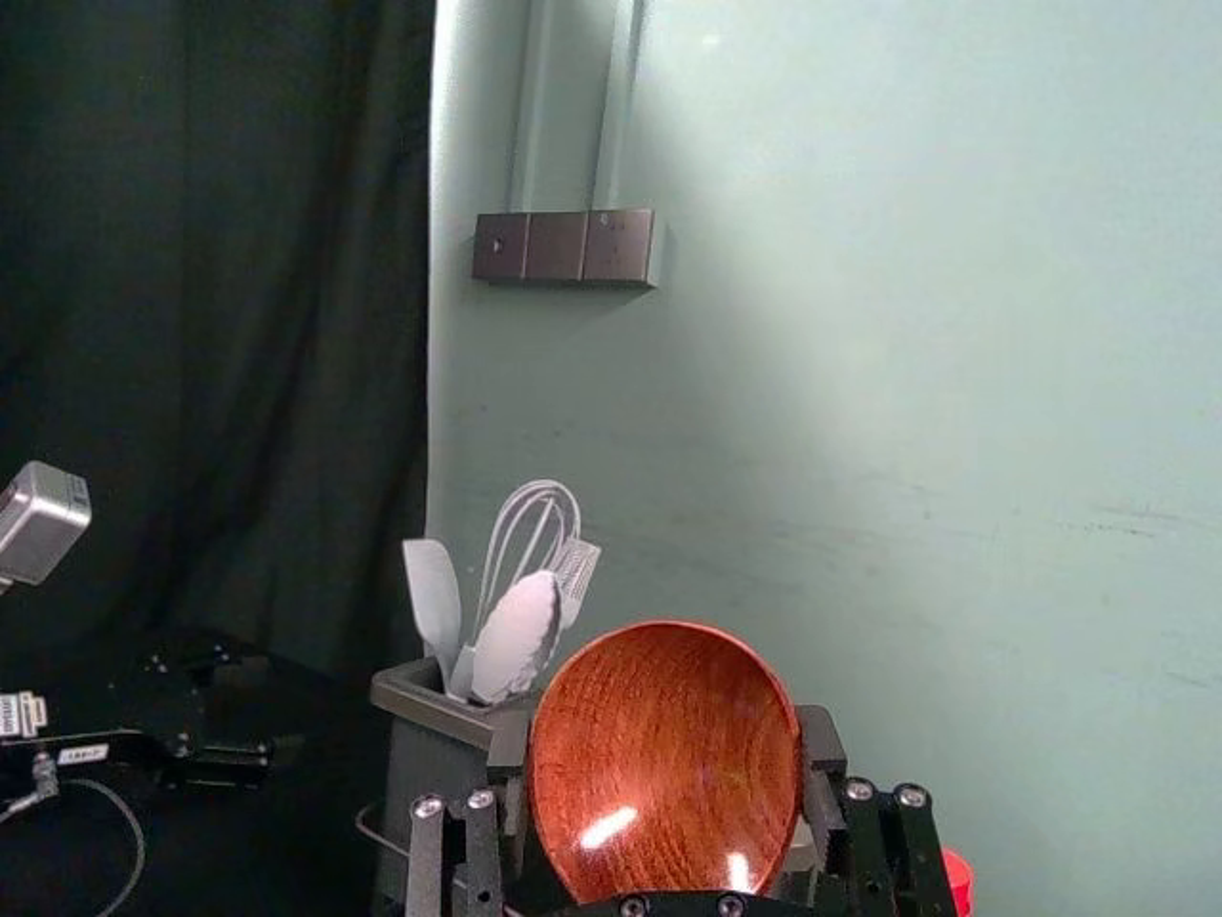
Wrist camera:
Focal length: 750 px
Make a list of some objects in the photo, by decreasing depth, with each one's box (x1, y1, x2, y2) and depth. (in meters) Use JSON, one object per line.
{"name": "black curtain", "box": [0, 0, 433, 678], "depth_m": 0.842}
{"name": "white spatula", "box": [403, 539, 462, 692], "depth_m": 0.421}
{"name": "gray utensil holder", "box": [370, 657, 567, 917], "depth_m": 0.381}

